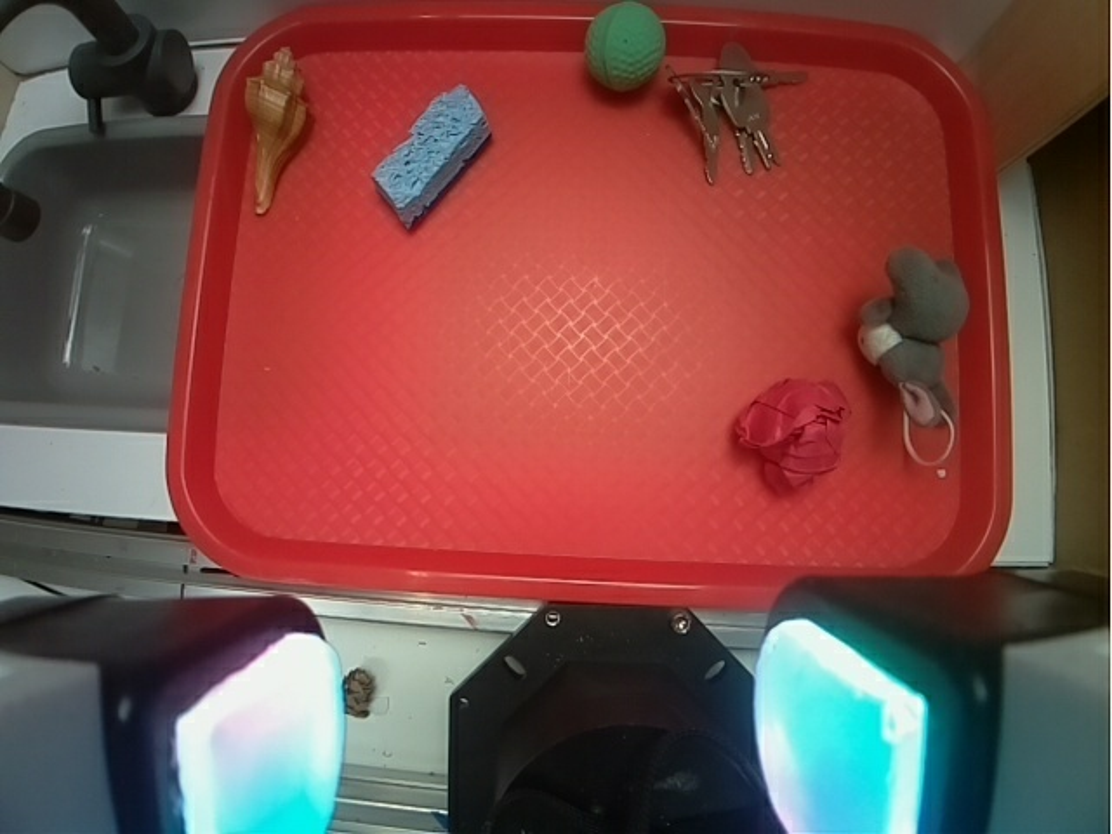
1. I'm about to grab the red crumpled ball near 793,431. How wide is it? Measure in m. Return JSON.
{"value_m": 0.048}
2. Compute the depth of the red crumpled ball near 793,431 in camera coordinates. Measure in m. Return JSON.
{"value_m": 0.255}
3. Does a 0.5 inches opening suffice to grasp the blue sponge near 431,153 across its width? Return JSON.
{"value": false}
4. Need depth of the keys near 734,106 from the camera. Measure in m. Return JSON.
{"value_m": 0.289}
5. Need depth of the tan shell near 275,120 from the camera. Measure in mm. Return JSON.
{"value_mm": 288}
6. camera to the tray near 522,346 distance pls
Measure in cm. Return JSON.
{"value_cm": 28.9}
